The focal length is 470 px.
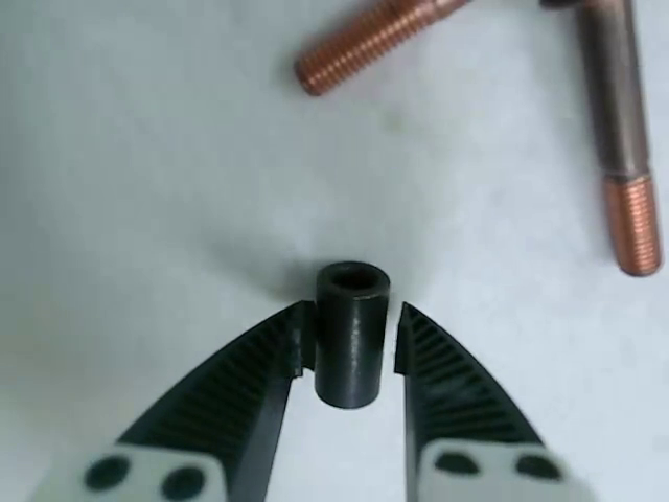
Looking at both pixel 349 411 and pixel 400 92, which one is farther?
pixel 349 411

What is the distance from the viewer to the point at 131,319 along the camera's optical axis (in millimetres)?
136

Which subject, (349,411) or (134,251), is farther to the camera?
(349,411)

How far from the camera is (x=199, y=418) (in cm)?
9.1

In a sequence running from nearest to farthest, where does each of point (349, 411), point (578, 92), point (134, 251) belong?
1. point (578, 92)
2. point (134, 251)
3. point (349, 411)

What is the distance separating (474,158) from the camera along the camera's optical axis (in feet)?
0.373

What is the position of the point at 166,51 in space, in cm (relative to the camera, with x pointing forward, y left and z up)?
(10.6, 4.0, 4.5)

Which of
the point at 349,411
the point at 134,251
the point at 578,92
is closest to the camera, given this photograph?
the point at 578,92

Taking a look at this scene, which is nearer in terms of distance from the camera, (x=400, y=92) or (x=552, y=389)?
(x=400, y=92)

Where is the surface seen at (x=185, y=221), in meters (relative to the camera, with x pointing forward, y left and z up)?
(0.123, 0.042, 0.008)

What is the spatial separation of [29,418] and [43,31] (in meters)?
0.119

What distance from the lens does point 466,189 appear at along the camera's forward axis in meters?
0.117

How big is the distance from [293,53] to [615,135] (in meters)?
0.074

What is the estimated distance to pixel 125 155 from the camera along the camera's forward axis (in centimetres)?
11.7

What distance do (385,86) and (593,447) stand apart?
4.93 inches

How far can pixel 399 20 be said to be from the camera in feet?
0.319

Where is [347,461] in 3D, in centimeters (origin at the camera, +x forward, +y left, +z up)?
(15.8, -0.1, -7.0)

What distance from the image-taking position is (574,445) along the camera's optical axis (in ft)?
0.480

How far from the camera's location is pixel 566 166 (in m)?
0.112

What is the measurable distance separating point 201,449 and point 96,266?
6.9 centimetres

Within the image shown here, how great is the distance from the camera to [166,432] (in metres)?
0.088

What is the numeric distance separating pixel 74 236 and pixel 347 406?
0.086 meters
